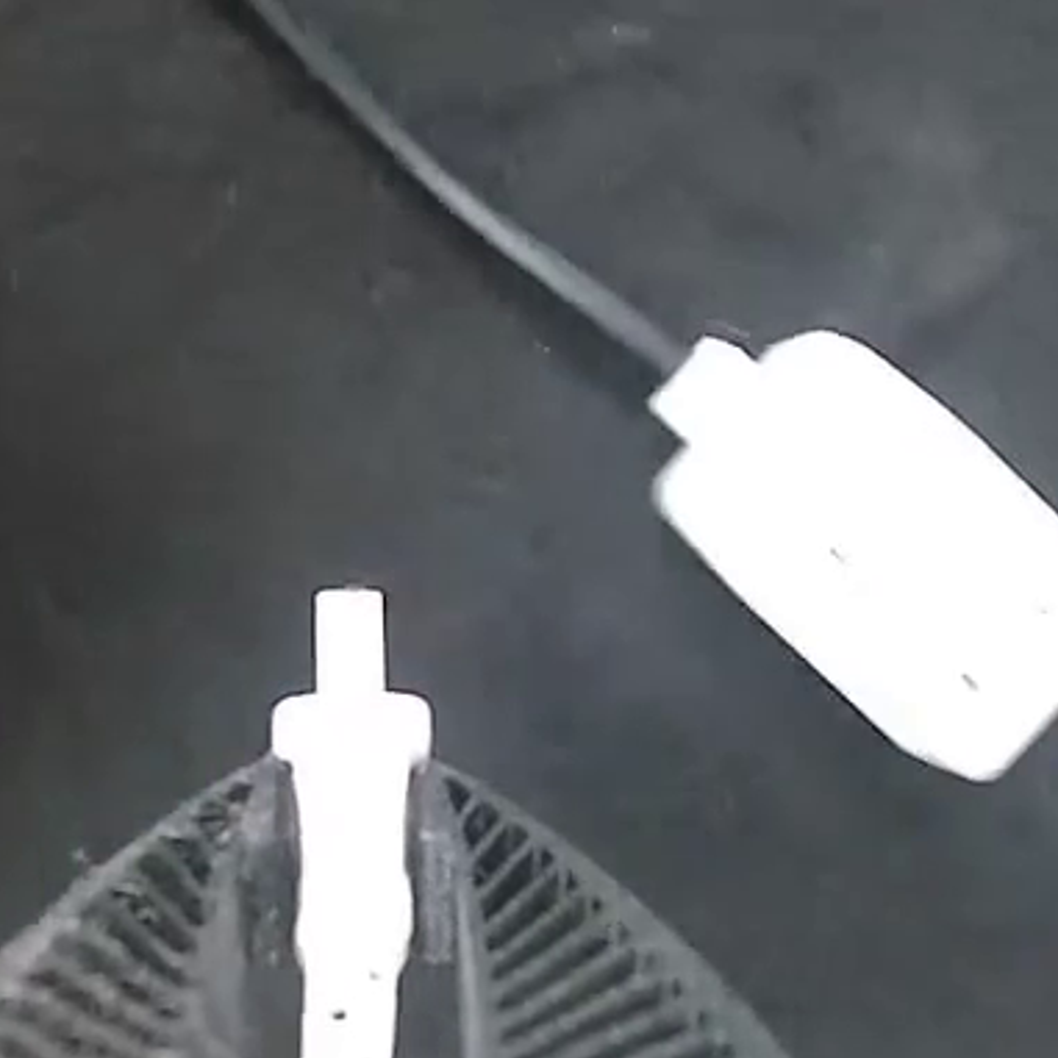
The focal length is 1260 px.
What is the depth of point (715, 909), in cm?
17.2
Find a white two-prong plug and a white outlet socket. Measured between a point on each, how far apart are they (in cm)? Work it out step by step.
White two-prong plug: at (340, 909), depth ≈ 12.0 cm
White outlet socket: at (898, 545), depth ≈ 14.9 cm
Offset across the image ≈ 7.4 cm
Depth offset = 14.9 − 12.0 = 2.9 cm
Total distance = √(offset across the image² + depth offset²) = √(7.4² + 2.9²) = 7.9 cm
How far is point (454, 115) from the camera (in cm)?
15.7
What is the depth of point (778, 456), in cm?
14.9
